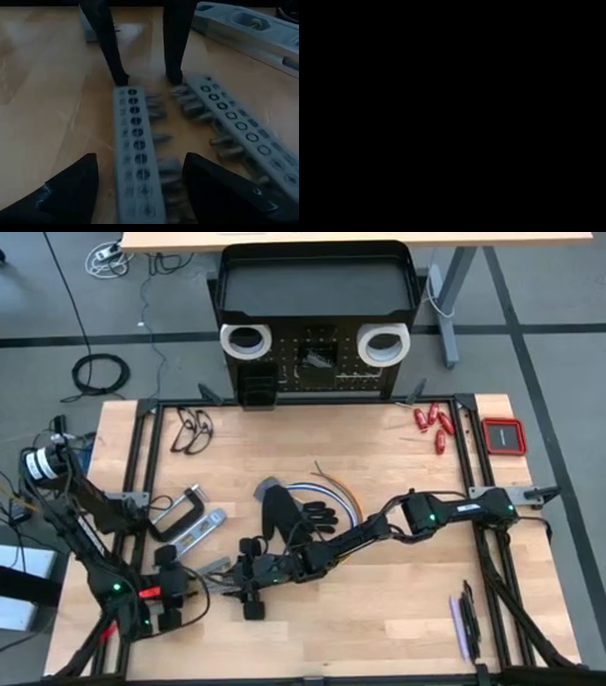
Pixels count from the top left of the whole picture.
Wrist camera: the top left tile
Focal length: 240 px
Looking through the camera, pixel (x=102, y=163) is about 11.4 centimetres away.
Between the silver level at pixel (x=280, y=45) and pixel (x=44, y=34), the one that comes first in depth is the silver level at pixel (x=280, y=45).
Seen from the camera, pixel (x=136, y=40) lies at a depth of 20.7 centimetres.
The camera's distance to pixel (x=19, y=130) comes out to 12.7 centimetres.
